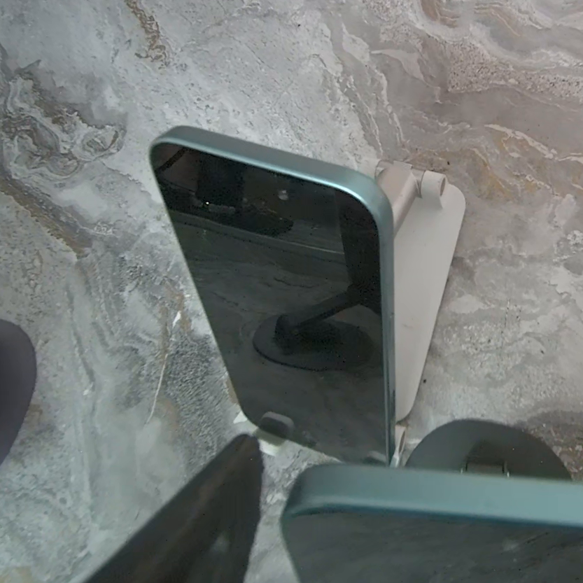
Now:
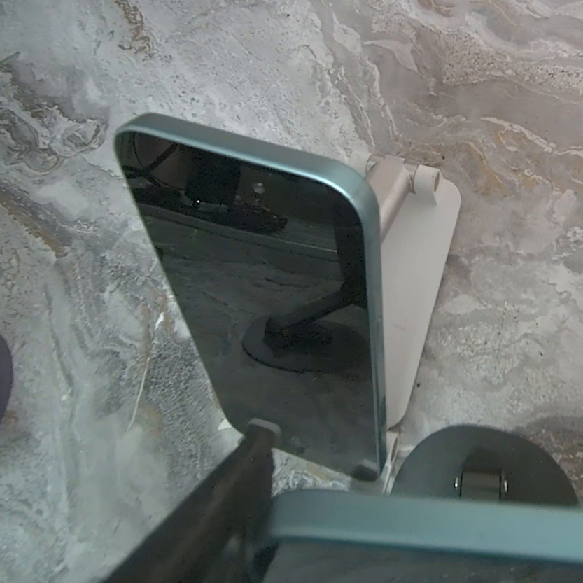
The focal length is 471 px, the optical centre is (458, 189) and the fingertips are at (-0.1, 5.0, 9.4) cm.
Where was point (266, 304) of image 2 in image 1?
[275, 304]
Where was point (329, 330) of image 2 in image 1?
[337, 329]
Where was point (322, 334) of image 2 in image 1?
[330, 333]
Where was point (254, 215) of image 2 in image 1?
[261, 217]
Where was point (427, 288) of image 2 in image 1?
[433, 288]
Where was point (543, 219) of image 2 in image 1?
[544, 223]
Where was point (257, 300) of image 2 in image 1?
[267, 300]
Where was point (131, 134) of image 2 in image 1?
[164, 145]
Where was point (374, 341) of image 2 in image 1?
[387, 335]
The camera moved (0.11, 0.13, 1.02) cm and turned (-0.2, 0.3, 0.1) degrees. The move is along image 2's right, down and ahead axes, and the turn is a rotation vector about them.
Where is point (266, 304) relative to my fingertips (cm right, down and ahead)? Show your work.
Match in image 1: (275, 304)
Lens distortion: small
Corrected for the turn = (275, 304) rotated by (0.2, -0.3, -0.1) degrees = (273, 303)
Parallax in x = 273 - 266 = 7 px, too small to triangulate
Estimated depth ≈ 13.8 cm
Right of the camera ≈ -5.6 cm
Down from the camera ≈ 3.2 cm
Offset = (right, down, depth) - fingertips = (-5.6, 3.2, 13.8) - (-0.1, 5.0, 9.4) = (-5.5, -1.8, 4.4) cm
Between the fingers? no
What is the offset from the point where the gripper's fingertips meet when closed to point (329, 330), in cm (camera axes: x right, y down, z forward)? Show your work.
Match in image 1: (337, 329)
Lens distortion: small
Corrected for the turn = (337, 329) rotated by (0.2, -0.3, -0.1) degrees = (335, 328)
Parallax in x = 335 - 329 = 6 px, too small to triangulate
Estimated depth ≈ 13.6 cm
Right of the camera ≈ -3.7 cm
Down from the camera ≈ 3.8 cm
Offset = (right, down, depth) - fingertips = (-3.7, 3.8, 13.6) - (-0.1, 5.0, 9.4) = (-3.6, -1.2, 4.2) cm
Between the fingers? no
